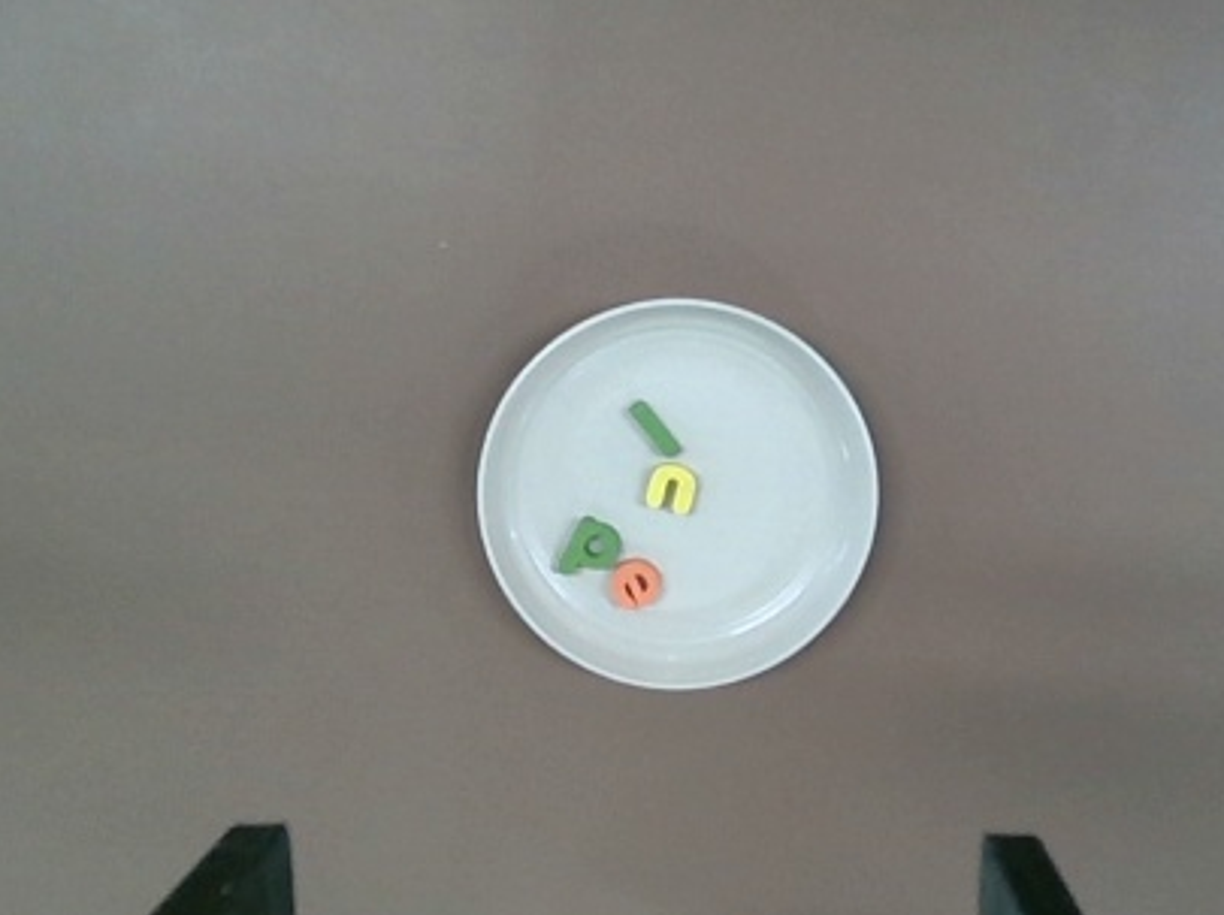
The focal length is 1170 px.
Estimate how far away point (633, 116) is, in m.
0.576
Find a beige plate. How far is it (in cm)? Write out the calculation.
Pixel: (778, 475)
Endpoints: (476, 495), (880, 495)
Apparent size = 880 − 476 = 404 px
Actual size ≈ 20.2 cm
Depth = focal length × actual size / apparent size = 1170 × 20.2 / 404 = 58.5 cm
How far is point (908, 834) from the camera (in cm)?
63.8
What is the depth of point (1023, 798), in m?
0.636
